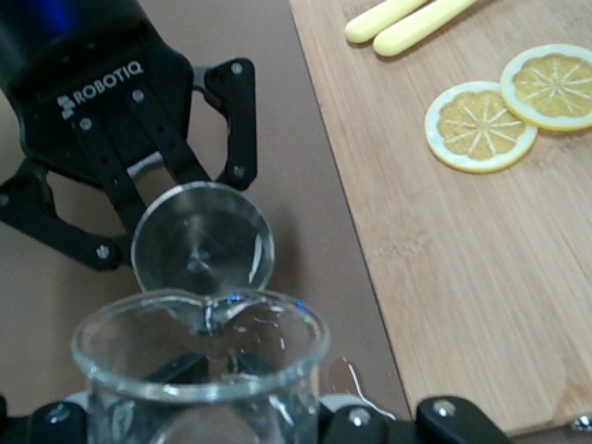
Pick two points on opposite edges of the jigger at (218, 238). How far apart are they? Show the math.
True size ≈ 5.1 cm
Opposite edges: (134, 238), (273, 238)
Size in pixels = 273 − 134 = 139 px
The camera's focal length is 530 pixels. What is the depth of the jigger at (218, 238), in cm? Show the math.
Depth = focal length × true size / size in pixels = 530 × 5.1 / 139 = 19.4 cm
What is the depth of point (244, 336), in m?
0.154
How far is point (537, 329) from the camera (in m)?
0.233
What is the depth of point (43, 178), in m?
0.218
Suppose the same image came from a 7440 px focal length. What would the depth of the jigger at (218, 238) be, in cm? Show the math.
Depth = focal length × true size / size in pixels = 7440 × 5.1 / 139 = 273.0 cm
